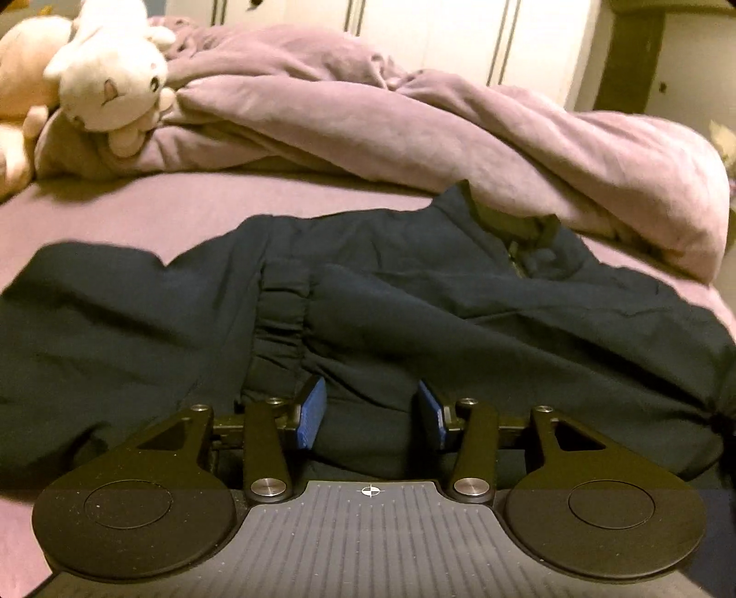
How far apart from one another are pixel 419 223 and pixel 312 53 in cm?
37.3

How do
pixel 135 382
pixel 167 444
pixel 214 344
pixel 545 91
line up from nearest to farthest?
pixel 167 444 → pixel 135 382 → pixel 214 344 → pixel 545 91

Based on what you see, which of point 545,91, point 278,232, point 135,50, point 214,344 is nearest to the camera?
point 214,344

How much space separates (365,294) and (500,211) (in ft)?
1.04

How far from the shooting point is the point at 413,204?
0.40 metres

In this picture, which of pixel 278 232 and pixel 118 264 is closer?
pixel 118 264

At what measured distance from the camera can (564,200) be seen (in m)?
0.41

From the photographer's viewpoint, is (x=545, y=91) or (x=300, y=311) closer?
(x=300, y=311)

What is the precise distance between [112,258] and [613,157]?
0.56m

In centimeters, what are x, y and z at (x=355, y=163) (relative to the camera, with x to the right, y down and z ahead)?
(-1.9, -17.2, 40.2)

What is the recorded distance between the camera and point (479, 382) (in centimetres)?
14.8

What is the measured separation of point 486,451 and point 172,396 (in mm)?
123

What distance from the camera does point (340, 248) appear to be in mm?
233

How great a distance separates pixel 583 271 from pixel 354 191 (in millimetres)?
270

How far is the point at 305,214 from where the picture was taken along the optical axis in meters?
0.34

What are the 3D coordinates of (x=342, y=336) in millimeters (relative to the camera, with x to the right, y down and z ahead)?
(-13, 14, 156)

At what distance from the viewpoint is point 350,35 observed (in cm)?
46.3

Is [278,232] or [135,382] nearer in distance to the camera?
[135,382]

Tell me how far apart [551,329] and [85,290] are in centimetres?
25.5

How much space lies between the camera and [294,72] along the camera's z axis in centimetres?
41.5

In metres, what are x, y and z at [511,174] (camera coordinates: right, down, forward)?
(0.178, -0.165, 0.397)

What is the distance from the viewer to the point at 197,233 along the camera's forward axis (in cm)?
29.7

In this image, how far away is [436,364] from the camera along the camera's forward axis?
0.15 m
